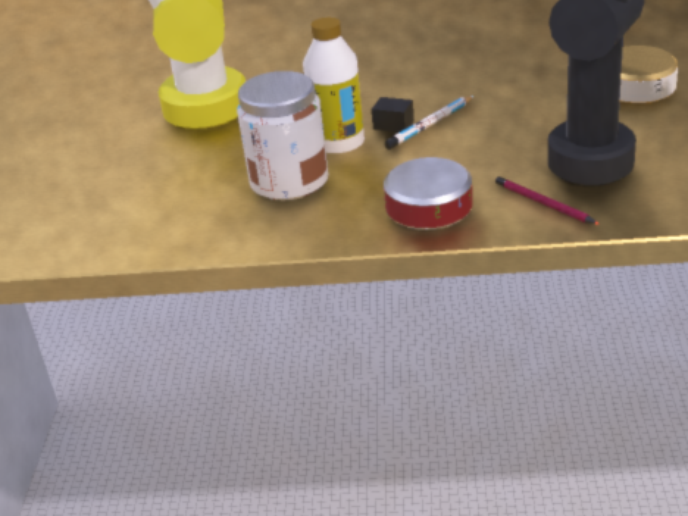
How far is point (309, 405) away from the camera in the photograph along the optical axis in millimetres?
2152

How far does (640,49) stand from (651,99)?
7.5 centimetres

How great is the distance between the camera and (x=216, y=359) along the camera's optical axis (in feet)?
7.536

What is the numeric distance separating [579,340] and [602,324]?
7.2cm

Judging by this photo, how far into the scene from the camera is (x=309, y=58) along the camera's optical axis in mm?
1126

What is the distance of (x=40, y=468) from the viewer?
2.081 m

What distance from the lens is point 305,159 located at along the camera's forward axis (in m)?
1.074

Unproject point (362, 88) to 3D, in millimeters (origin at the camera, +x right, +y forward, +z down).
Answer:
(22, 1290, -200)

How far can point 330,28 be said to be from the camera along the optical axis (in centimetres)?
110.4

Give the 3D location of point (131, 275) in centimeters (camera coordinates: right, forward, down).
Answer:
(-19.9, 102.4, 1.7)

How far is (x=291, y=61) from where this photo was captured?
1374mm

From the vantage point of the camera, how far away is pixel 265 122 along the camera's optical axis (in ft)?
3.435

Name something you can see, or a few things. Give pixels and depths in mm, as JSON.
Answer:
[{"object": "jar", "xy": [282, 135], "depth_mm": 1052}, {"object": "pencil", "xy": [427, 122], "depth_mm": 1190}, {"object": "pen", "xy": [544, 200], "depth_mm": 1042}]
